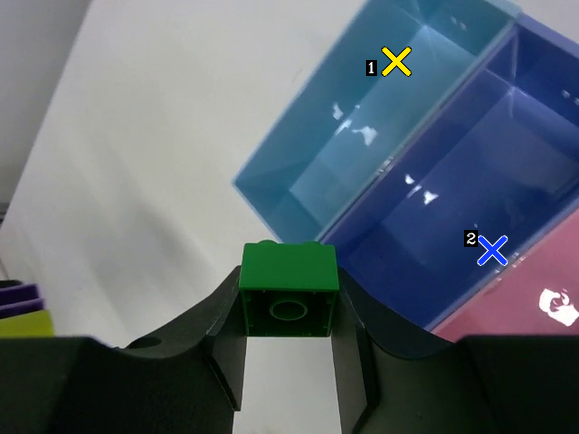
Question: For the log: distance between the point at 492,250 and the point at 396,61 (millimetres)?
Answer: Straight line: 147 mm.

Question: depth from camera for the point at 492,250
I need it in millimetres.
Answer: That's 223 mm.

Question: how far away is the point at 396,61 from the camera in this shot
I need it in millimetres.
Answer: Somewhere near 256 mm.

